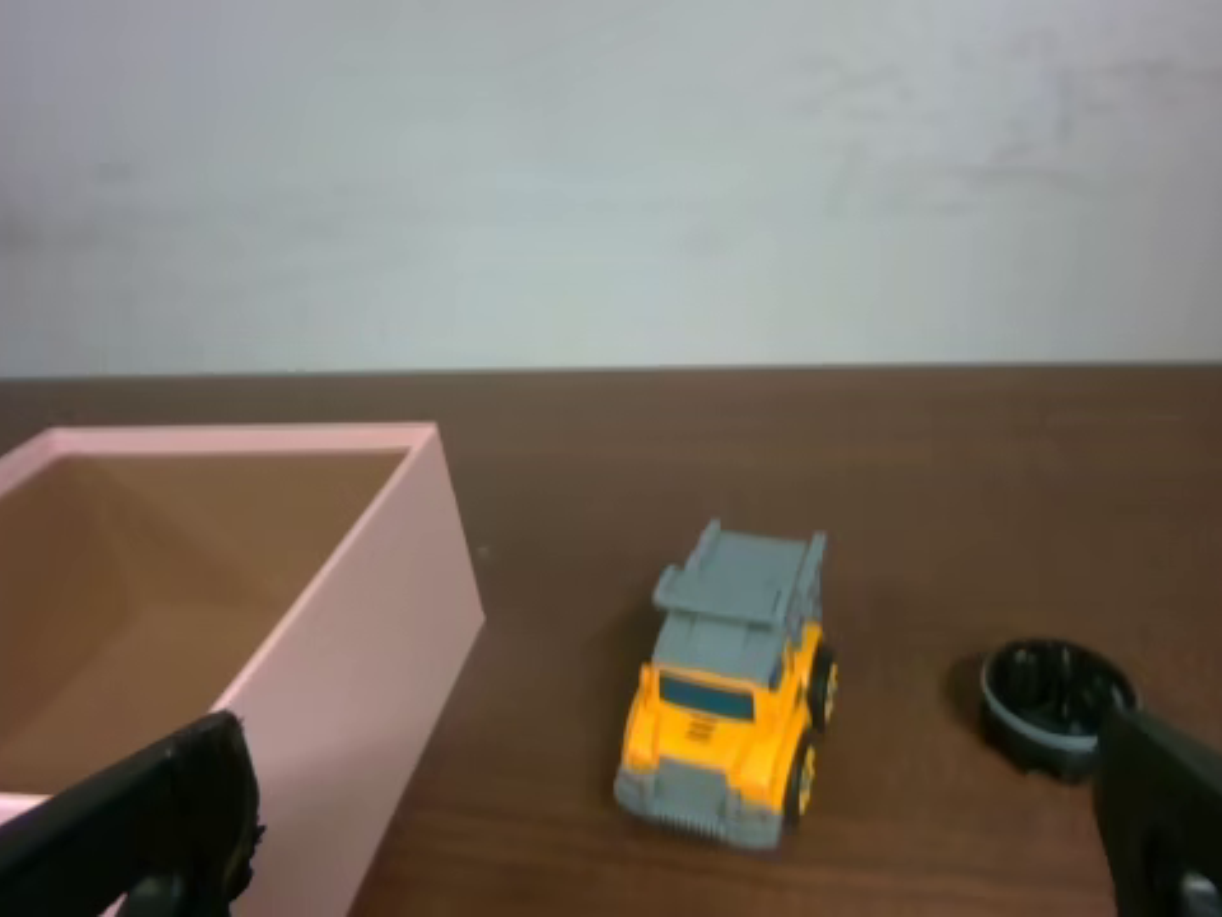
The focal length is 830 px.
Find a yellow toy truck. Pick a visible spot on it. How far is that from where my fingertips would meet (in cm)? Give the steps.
Where the fingertips would meet: at (650, 759), depth ≈ 9.5 cm
Yellow toy truck: at (742, 676), depth ≈ 25.9 cm
Forward = object depth - fingertip depth = 25.9 - 9.5 = 16.4 cm
Right of the fingertips ≈ 2.8 cm
Down from the fingertips ≈ 3.4 cm
Distance = √(forward² + right² + down²) = √(16.4² + 2.8² + 3.4²) = 17.0 cm
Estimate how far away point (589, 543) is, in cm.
43.8
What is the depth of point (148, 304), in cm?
69.0
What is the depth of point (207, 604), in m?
0.403
